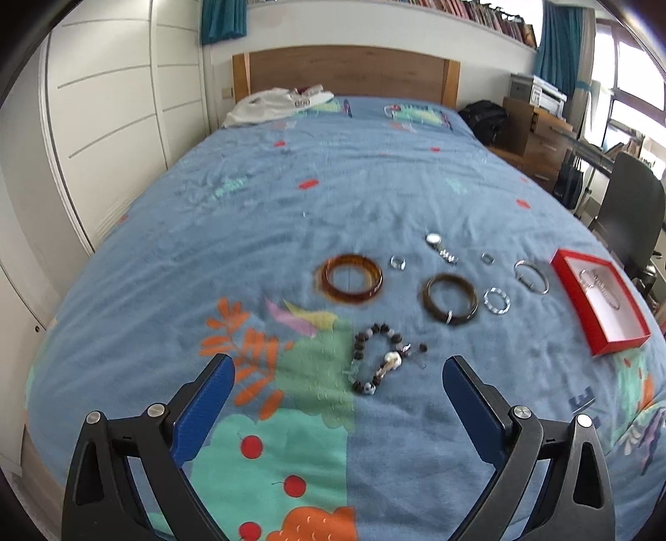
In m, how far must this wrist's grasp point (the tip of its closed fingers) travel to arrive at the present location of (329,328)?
0.14

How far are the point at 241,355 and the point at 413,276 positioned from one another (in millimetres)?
230

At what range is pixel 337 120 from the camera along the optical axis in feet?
3.45

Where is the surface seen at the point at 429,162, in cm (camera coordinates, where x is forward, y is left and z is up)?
(65.4, -26.6, 35.3)

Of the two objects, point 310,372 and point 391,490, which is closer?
point 391,490

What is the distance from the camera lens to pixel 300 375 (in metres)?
0.23

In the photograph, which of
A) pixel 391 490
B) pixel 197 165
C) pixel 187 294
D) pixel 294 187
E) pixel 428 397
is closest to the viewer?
pixel 391 490

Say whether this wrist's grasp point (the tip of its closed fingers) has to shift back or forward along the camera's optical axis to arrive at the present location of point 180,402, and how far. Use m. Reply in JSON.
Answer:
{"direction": "back", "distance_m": 0.063}

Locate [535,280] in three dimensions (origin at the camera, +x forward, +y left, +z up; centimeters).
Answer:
(32.0, -31.4, 0.5)

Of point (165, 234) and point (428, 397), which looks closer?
point (428, 397)

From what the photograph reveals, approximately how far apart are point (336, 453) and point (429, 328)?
0.542ft

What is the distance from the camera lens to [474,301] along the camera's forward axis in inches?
11.49

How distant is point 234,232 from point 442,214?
361mm

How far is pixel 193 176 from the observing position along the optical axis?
0.59 meters

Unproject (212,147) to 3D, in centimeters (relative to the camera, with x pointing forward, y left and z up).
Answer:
(80.8, 48.7, 52.7)

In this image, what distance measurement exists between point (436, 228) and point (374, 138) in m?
0.60

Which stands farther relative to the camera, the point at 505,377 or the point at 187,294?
the point at 187,294

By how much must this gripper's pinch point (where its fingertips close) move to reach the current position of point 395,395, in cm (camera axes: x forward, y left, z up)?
(9.1, -5.4, -7.1)

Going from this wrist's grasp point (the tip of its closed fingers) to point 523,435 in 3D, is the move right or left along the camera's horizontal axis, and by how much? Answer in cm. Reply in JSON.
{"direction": "right", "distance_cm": 5.5}

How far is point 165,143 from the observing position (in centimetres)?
102.1

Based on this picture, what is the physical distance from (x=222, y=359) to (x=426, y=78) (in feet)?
6.45

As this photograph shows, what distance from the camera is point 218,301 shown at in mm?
291

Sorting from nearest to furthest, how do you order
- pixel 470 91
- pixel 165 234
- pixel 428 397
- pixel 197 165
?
1. pixel 428 397
2. pixel 165 234
3. pixel 197 165
4. pixel 470 91

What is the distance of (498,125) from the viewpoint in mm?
1254

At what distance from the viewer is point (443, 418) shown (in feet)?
0.67

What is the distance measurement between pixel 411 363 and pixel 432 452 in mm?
95

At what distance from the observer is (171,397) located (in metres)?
0.21
